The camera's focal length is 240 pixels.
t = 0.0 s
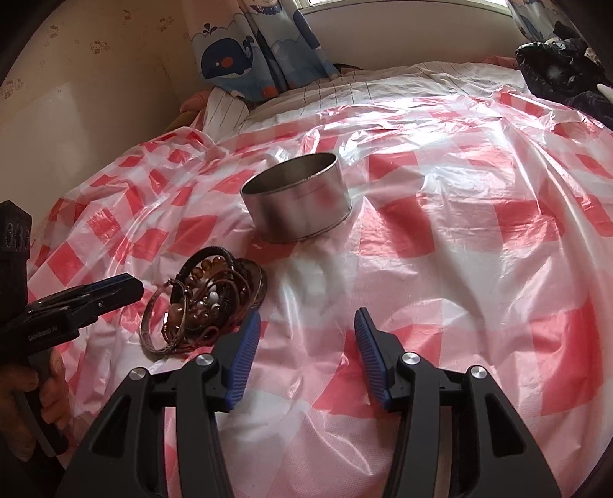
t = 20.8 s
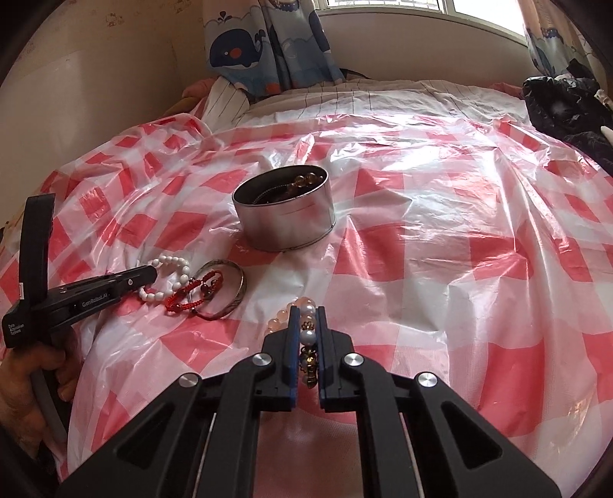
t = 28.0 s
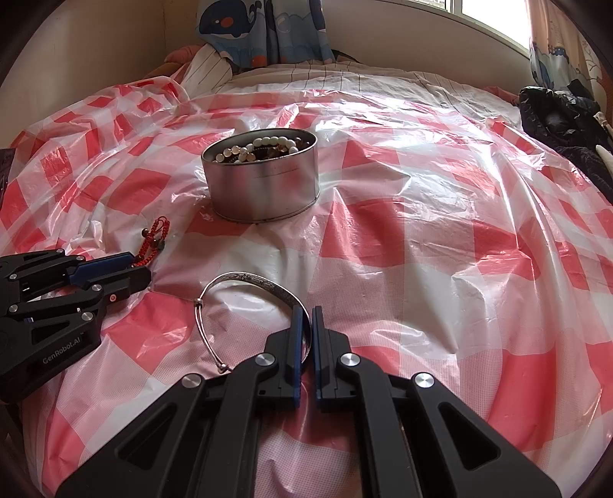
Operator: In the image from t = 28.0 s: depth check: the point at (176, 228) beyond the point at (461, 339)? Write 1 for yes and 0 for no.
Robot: 1
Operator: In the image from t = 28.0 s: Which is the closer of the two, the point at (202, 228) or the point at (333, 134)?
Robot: the point at (202, 228)
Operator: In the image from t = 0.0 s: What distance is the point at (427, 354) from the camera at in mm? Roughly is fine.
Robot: ~103mm
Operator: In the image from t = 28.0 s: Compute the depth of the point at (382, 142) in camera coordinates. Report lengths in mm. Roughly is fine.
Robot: ~248mm
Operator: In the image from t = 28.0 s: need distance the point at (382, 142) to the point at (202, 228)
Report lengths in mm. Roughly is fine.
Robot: ~219mm
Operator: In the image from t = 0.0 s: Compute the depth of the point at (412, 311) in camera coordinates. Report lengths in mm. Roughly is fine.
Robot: ~124mm
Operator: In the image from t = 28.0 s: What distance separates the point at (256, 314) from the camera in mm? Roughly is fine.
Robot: ~121mm
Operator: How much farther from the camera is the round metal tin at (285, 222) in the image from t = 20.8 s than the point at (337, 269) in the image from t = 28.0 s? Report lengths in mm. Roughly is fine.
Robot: 63mm
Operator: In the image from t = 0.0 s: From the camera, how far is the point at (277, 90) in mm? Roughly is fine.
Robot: ~797mm
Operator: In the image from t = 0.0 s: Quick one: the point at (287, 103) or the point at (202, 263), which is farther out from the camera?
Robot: the point at (287, 103)
